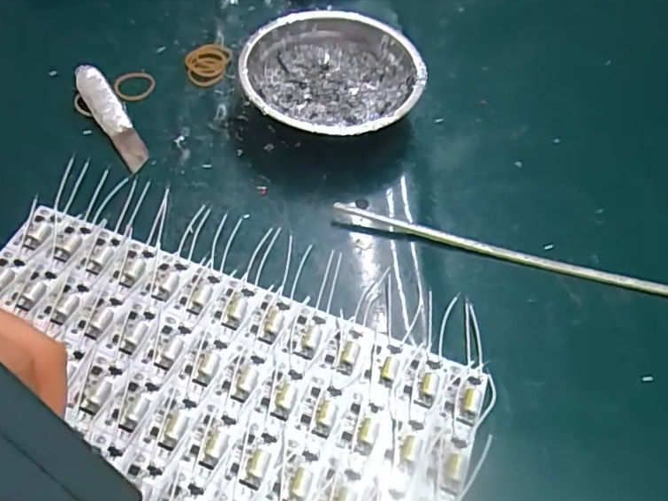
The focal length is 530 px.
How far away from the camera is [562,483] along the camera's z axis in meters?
0.27

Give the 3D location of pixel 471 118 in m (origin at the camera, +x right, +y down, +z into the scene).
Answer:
(0.102, -0.098, 0.399)

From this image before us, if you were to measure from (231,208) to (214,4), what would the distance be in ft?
0.75

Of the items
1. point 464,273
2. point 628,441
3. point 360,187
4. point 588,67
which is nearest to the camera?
point 628,441

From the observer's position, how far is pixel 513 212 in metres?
0.35

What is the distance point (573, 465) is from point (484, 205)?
16.0 cm

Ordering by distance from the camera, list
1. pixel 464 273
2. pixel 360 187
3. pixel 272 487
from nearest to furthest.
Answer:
pixel 272 487 → pixel 464 273 → pixel 360 187

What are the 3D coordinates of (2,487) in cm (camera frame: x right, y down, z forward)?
(-8.5, 6.0, 13.2)

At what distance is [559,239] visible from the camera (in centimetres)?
34.4

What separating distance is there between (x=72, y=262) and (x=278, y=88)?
0.19 meters

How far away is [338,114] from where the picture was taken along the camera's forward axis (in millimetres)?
389

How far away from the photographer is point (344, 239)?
0.34 m

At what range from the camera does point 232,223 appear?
1.112ft

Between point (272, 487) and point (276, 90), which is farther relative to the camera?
point (276, 90)

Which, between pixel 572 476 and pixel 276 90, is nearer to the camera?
pixel 572 476

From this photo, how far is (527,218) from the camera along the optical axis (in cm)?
35.1

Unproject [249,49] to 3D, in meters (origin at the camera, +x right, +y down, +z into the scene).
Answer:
(-0.061, -0.146, 0.376)

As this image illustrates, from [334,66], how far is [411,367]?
0.25 metres

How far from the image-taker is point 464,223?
350mm

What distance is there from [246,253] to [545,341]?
0.18 metres

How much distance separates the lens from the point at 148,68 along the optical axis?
419mm

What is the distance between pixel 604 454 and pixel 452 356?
86 mm

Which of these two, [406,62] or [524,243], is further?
[406,62]
